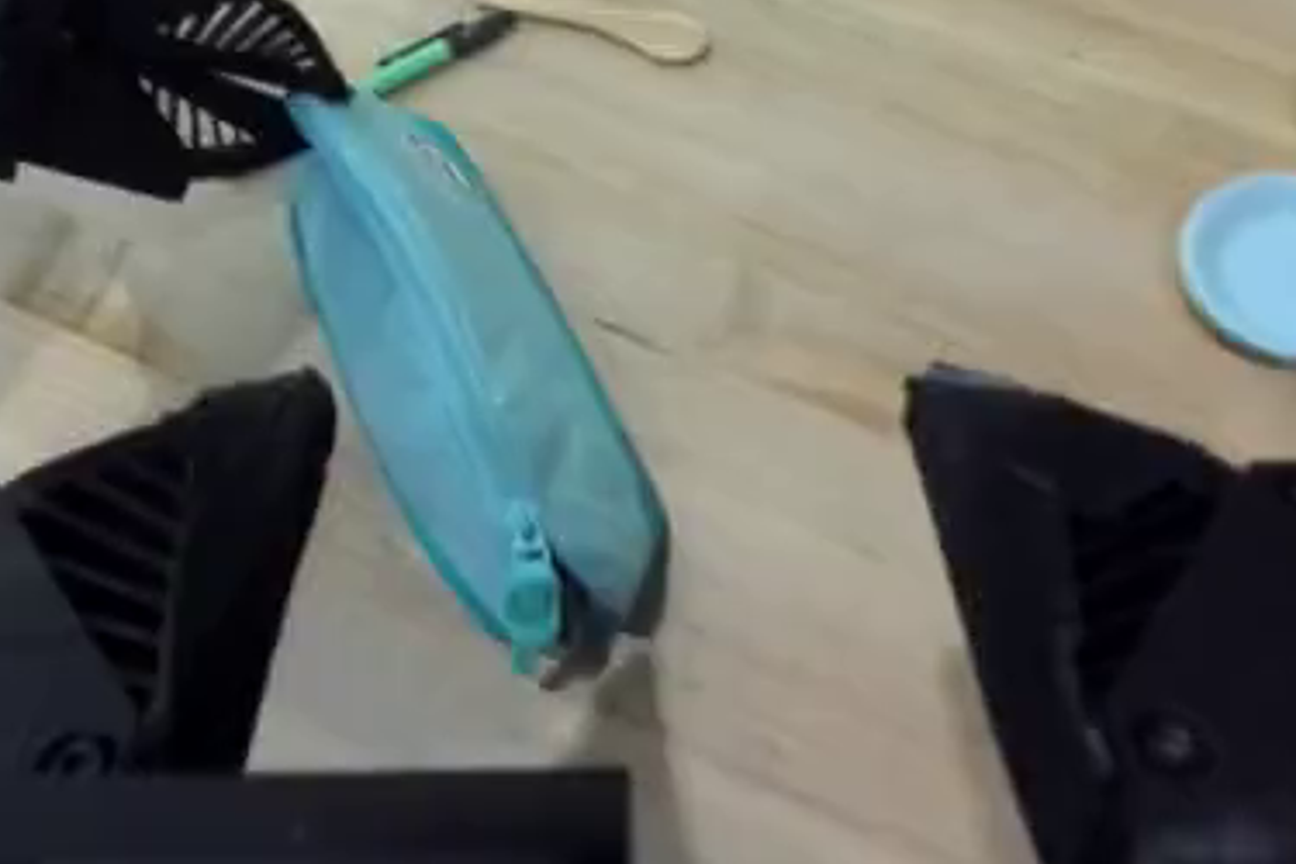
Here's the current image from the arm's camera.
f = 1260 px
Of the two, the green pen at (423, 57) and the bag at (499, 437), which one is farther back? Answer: Looks like the green pen.
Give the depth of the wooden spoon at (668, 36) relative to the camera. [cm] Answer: It's 55.5 cm away.
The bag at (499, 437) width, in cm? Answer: I'd put it at 7.9 cm.
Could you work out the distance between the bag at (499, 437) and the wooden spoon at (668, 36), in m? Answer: I get 0.231 m.
